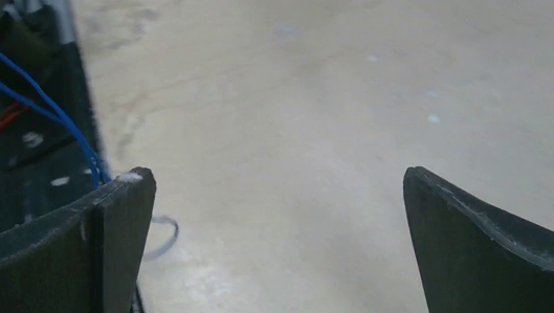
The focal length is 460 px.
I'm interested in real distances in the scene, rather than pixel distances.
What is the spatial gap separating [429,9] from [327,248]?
0.678ft

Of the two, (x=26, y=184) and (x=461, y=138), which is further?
(x=26, y=184)

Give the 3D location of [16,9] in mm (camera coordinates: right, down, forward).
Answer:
(-297, -167, 509)

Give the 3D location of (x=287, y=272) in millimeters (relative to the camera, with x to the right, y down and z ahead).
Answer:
(7, 72, 288)

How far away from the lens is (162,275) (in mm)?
311

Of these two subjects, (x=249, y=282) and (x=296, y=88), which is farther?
(x=296, y=88)

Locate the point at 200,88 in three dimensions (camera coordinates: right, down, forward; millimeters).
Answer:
(-64, -58, 383)

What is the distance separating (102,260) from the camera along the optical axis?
0.355ft

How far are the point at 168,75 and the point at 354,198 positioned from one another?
0.673 feet

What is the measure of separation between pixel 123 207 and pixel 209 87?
270 mm

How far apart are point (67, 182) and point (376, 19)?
0.283m

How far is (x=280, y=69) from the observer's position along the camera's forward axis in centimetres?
36.8

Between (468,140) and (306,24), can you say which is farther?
(306,24)

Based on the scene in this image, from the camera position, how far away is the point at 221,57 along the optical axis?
0.393 meters

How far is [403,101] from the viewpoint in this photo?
1.056 feet

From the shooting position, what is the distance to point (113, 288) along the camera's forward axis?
0.380 ft

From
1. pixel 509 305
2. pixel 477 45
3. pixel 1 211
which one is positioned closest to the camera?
pixel 509 305

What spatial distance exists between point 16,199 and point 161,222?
13.6cm

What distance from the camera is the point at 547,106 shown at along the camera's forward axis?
290mm

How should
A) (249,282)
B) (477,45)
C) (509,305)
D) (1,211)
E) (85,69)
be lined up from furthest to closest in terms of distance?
(85,69)
(1,211)
(477,45)
(249,282)
(509,305)

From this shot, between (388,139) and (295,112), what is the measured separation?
0.240 ft

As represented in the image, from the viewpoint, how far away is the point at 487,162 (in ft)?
0.931

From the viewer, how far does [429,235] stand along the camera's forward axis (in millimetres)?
125
